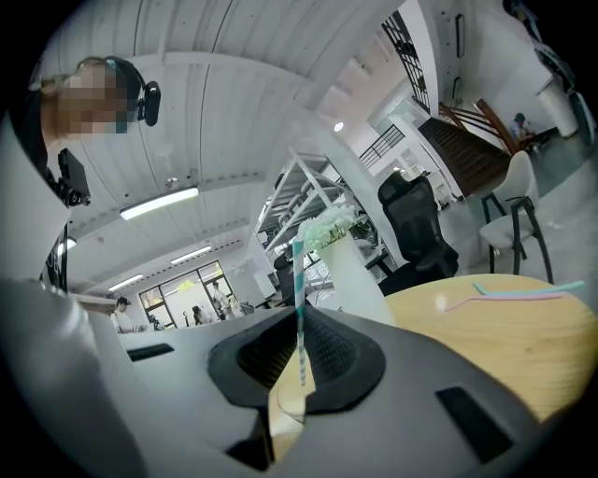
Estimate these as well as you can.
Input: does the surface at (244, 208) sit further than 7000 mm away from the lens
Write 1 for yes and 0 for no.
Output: 0
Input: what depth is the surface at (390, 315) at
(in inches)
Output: Approximately 9.3 in.
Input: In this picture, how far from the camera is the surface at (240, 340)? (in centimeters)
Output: Approximately 6.6 cm.
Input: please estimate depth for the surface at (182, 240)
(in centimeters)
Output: Approximately 315.1 cm.
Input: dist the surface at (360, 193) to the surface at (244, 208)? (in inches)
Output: Approximately 124.1 in.
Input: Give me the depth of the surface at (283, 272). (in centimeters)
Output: Approximately 189.4 cm.
